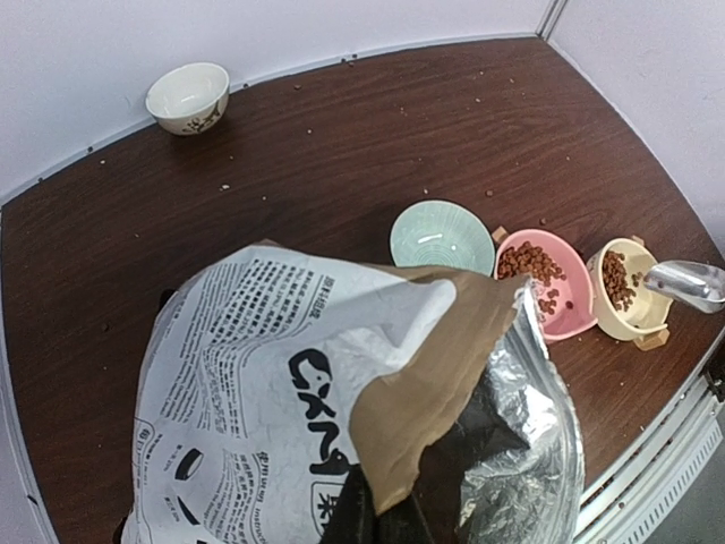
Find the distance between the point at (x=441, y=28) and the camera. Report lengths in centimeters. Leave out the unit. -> 61.3
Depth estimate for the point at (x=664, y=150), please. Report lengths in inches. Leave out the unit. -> 23.5
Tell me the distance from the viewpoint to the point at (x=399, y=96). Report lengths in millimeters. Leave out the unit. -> 538
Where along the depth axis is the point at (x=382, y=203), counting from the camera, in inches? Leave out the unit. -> 18.0
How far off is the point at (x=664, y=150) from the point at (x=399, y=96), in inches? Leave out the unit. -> 22.3
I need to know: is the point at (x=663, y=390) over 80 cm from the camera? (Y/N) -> N.
